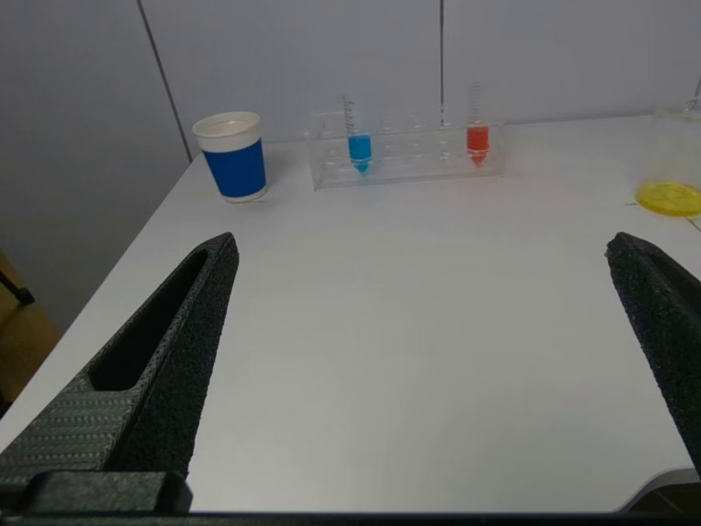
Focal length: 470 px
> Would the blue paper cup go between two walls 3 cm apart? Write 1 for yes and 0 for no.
0
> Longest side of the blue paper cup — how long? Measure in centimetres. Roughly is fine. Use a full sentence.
Measured end to end, the blue paper cup is approximately 11 cm.
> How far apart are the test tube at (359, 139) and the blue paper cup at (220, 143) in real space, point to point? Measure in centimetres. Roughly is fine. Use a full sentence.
The distance from the test tube at (359, 139) to the blue paper cup at (220, 143) is 17 cm.
